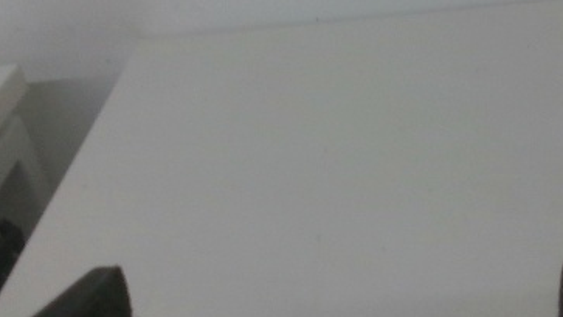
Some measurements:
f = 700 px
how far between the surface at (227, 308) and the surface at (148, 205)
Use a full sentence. The distance separating the surface at (227, 308) and the surface at (148, 205) is roughly 111 millimeters.
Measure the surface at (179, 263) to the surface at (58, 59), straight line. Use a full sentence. The surface at (58, 59) lies at a distance from the surface at (179, 263) of about 360 millimeters.
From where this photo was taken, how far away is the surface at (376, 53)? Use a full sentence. The camera sees the surface at (376, 53) at a depth of 569 millimeters.
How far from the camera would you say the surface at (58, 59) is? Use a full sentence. The depth at the surface at (58, 59) is 678 millimeters.
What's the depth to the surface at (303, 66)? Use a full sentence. Measured from the camera, the surface at (303, 66) is 571 millimeters away.
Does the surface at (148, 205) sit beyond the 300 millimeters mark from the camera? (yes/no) Yes
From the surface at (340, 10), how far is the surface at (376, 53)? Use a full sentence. From the surface at (340, 10) to the surface at (376, 53) it is 81 millimeters.
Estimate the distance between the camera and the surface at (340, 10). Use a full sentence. The estimated depth of the surface at (340, 10) from the camera is 629 millimeters.
